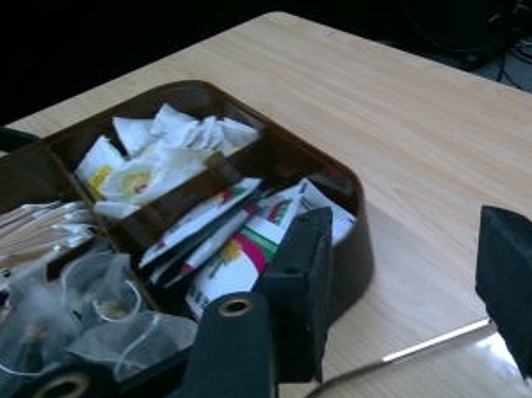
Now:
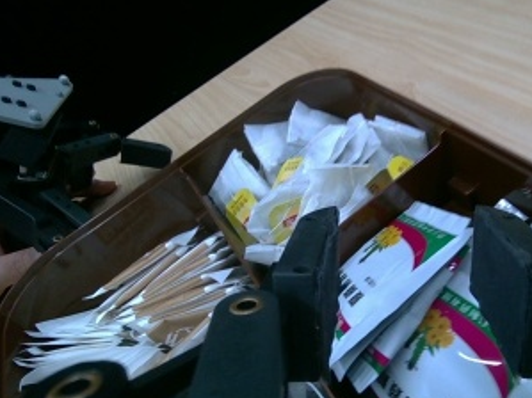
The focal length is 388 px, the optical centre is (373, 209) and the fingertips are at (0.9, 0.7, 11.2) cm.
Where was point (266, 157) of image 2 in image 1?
[129, 143]
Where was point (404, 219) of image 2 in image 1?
[231, 187]
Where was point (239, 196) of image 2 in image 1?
[101, 171]
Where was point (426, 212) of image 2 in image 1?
[245, 181]
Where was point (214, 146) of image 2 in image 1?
[83, 133]
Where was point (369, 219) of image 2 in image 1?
[206, 189]
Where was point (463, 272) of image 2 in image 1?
[258, 216]
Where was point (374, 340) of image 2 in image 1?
[184, 256]
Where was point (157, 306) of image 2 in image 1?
[8, 247]
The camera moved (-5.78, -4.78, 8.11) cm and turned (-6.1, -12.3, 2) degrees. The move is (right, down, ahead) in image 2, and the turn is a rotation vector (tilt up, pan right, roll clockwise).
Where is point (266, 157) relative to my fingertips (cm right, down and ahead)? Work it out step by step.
Same point in image 1: (129, 143)
Lens distortion: small
With the camera's turn undone = (129, 143) rotated by (6.1, 12.3, -2) degrees = (227, 115)
Disparity in y = 115 - 157 = -42 px
Pixels from centre = 115 - 209 = -94 px
Depth = (focal length · move down - pixels from centre · move ahead) / disparity = (388 · (-4.78) - (-94) · 8.11) / (-42) = (-1854.64 - (-762.34)) / (-42) = -1092.3 / (-42) = 26.0 cm
Right of the camera = (x - centre x) · depth / focal length = (266 - 373) · 26.0 / 388 = -7.2 cm
Down from the camera = (y - centre y) · depth / focal length = (157 - 209) · 26.0 / 388 = -3.5 cm
From the fingertips = (right, down, depth) - fingertips = (-7.2, -3.5, 26.0) - (0.9, 0.7, 11.2) = (-8.1, -4.2, 14.8) cm
Between the fingers? no
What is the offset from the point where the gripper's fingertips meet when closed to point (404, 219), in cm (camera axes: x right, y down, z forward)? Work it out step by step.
Same point in image 1: (231, 187)
Lens distortion: small
With the camera's turn undone = (231, 187) rotated by (6.1, 12.3, -2) degrees = (318, 151)
Disparity in x = 318 - 404 = -86 px
Pixels from centre = 318 - 373 = -55 px
Depth = (focal length · move right - pixels from centre · move ahead) / disparity = (388 · (-5.78) - (-55) · 8.11) / (-86) = (-2242.64 - (-446.05)) / (-86) = -1796.59 / (-86) = 20.9 cm
Right of the camera = (x - centre x) · depth / focal length = (404 - 373) · 20.9 / 388 = 1.7 cm
Down from the camera = (y - centre y) · depth / focal length = (219 - 209) · 20.9 / 388 = 0.5 cm
From the fingertips = (right, down, depth) - fingertips = (1.7, 0.5, 20.9) - (0.9, 0.7, 11.2) = (0.8, -0.2, 9.7) cm
Between the fingers? no
